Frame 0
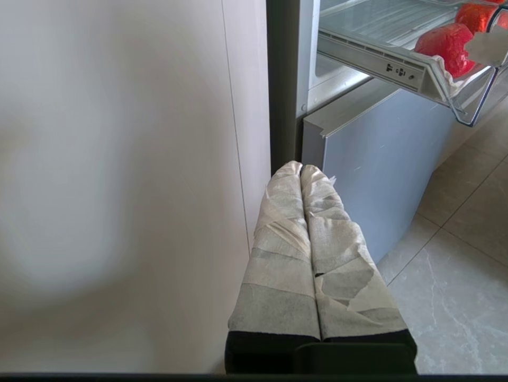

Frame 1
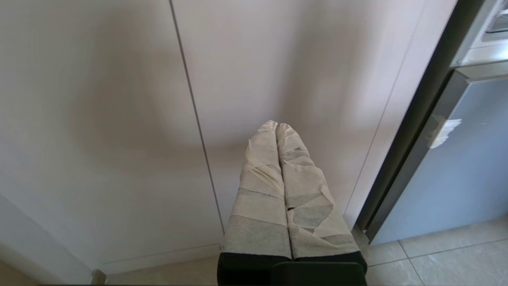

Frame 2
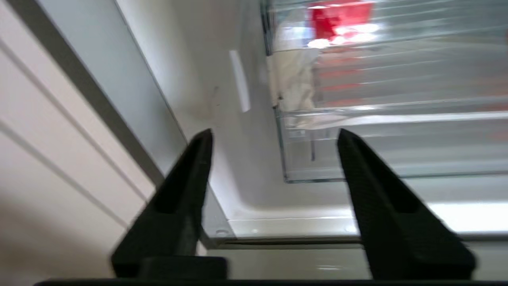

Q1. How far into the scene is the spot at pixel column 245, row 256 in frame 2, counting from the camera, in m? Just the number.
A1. 0.236

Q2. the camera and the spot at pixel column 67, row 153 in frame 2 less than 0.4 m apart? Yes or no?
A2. Yes.

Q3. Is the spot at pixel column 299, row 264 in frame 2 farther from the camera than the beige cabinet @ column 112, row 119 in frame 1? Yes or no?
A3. No.

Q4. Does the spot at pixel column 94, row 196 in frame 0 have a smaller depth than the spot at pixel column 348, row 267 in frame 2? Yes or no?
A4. No.

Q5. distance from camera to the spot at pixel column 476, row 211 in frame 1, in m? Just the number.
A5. 1.037

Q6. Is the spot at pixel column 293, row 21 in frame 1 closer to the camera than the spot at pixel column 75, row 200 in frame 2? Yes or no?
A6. No.

